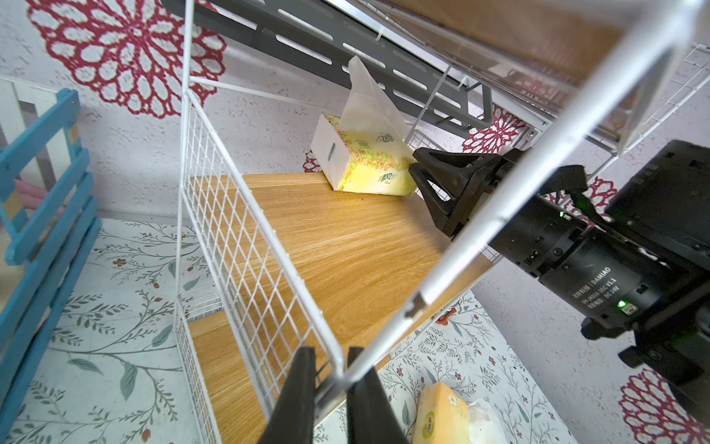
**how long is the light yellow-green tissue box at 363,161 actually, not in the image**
close to 0.118 m

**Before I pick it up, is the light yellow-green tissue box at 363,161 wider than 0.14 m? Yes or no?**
no

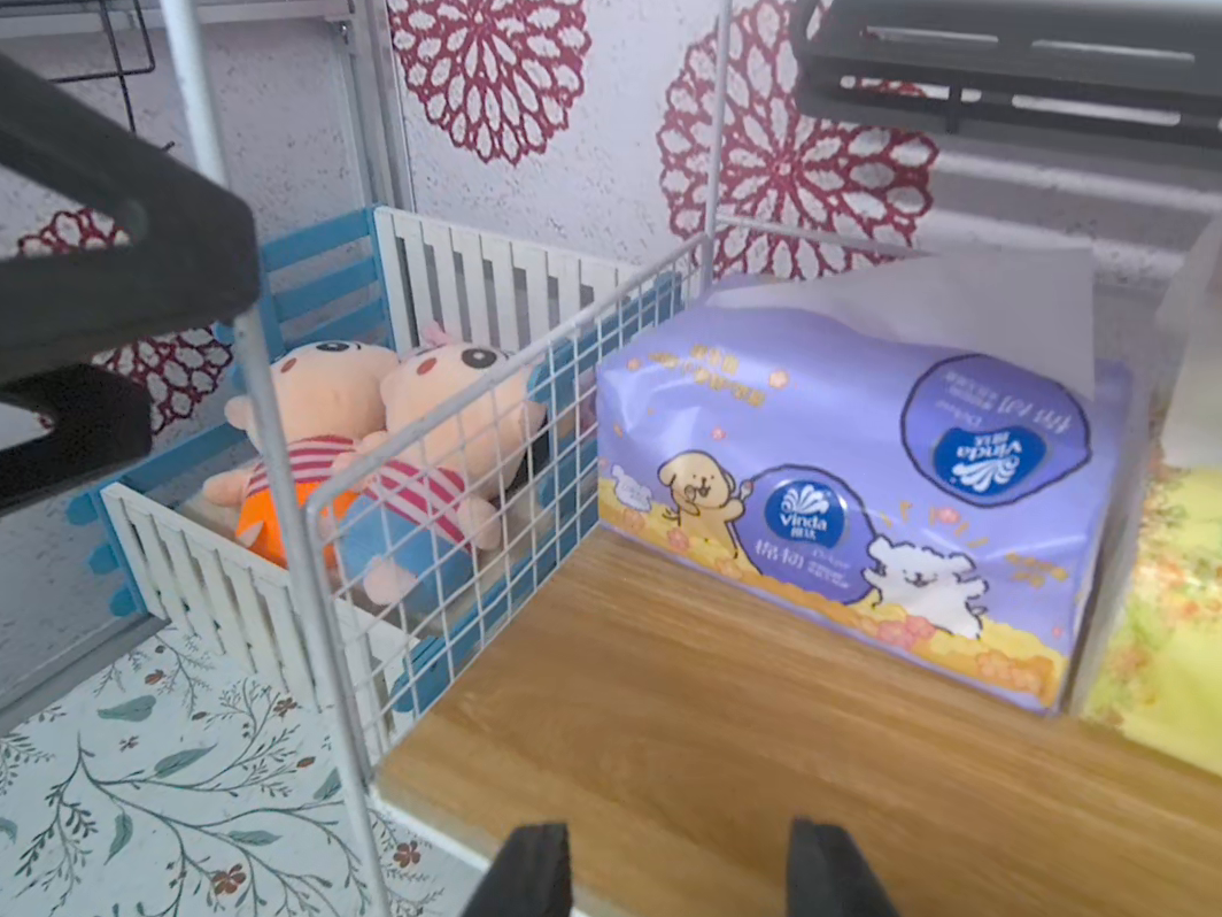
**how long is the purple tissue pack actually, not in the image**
close to 0.134 m

